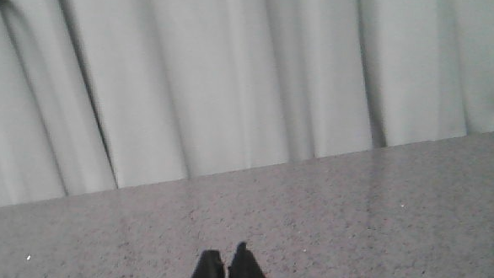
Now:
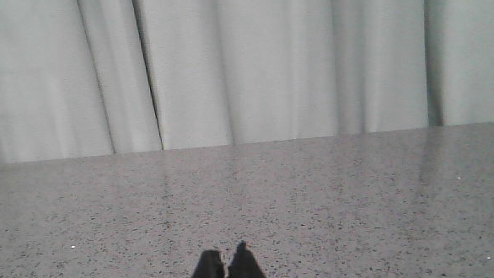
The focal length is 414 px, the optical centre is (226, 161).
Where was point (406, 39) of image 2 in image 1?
[346, 67]
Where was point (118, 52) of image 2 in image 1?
[63, 95]
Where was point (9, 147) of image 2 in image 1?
out of view
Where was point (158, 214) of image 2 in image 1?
[113, 267]
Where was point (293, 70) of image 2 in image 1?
[242, 103]
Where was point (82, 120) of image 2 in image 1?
[30, 164]
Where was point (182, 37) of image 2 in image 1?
[129, 76]
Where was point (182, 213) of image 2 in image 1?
[138, 264]
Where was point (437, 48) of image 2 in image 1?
[376, 73]
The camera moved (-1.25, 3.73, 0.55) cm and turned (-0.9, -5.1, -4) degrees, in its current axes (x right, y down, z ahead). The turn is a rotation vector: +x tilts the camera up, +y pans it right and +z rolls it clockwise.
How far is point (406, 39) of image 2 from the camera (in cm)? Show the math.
Match in image 1: (346, 67)
Lens distortion: small
With the camera's turn undone = (346, 67) rotated by (0.9, 5.1, 4) degrees = (394, 67)
Parallax in y = 67 − 39 = 28 px
Pixels from centre = 67 − 161 = -94 px
Depth = (focal length × move down − pixels from centre × move ahead) ÷ parallax = (414 × 3.73 − (-94) × 0.55) ÷ 28 = (1544.22 − (-51.7)) ÷ 28 = 1595.92 ÷ 28 = 57.0 cm
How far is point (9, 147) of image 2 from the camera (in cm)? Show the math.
Match in image 1: out of view, so can't triangulate
Depth ≈ 60.8 cm
